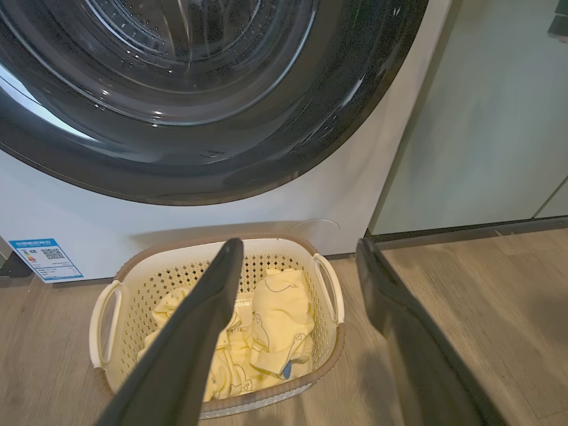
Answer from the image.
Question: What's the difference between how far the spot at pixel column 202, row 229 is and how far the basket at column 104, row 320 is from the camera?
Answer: The spot at pixel column 202, row 229 is farther from the camera than the basket at column 104, row 320 by 11.0 centimetres.

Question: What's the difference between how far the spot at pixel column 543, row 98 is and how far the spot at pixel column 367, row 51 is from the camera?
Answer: The spot at pixel column 543, row 98 is farther from the camera than the spot at pixel column 367, row 51 by 11.7 centimetres.

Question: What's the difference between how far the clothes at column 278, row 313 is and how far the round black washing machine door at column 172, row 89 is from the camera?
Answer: The clothes at column 278, row 313 is farther from the camera than the round black washing machine door at column 172, row 89 by 8.3 centimetres.

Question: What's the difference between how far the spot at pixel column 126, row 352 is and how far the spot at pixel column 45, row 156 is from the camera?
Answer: The spot at pixel column 126, row 352 is farther from the camera than the spot at pixel column 45, row 156 by 6.8 centimetres.

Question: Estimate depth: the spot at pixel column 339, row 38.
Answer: The spot at pixel column 339, row 38 appears at a camera distance of 28.1 centimetres.

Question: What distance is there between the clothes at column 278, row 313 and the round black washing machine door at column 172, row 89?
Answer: The actual distance between the clothes at column 278, row 313 and the round black washing machine door at column 172, row 89 is close to 33.7 centimetres.

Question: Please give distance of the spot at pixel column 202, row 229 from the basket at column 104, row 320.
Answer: The spot at pixel column 202, row 229 and the basket at column 104, row 320 are 18.1 centimetres apart.

